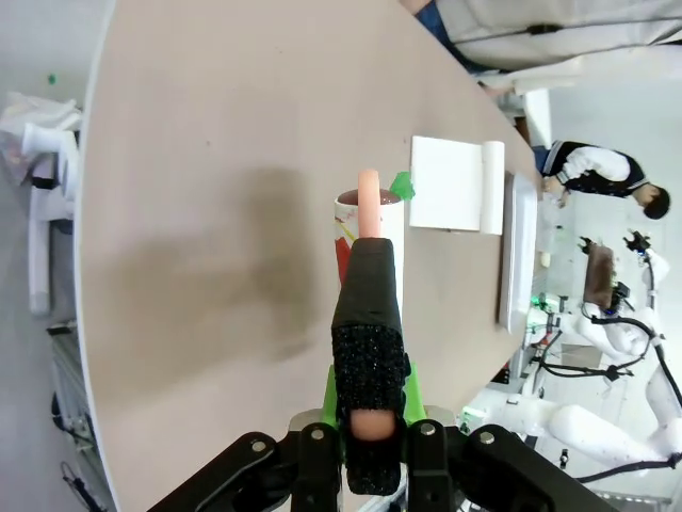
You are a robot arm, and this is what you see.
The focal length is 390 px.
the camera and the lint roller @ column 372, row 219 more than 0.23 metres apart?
No
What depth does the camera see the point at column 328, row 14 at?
0.292 metres
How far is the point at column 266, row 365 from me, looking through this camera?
0.274 metres
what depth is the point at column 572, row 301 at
2.819 metres
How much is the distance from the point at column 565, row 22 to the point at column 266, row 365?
0.667 metres
